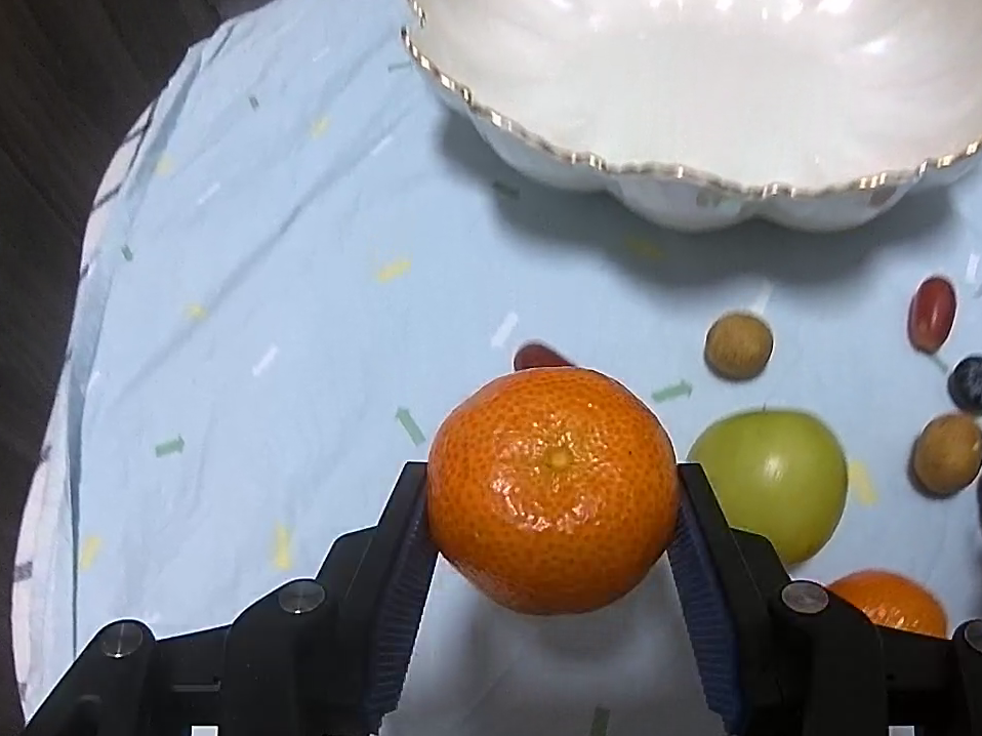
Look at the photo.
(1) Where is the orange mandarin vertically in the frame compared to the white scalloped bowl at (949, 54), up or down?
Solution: down
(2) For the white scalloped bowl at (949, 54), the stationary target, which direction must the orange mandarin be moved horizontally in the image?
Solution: right
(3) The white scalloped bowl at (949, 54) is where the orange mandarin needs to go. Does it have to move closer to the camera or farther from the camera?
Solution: farther
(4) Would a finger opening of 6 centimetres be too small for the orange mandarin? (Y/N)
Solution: N
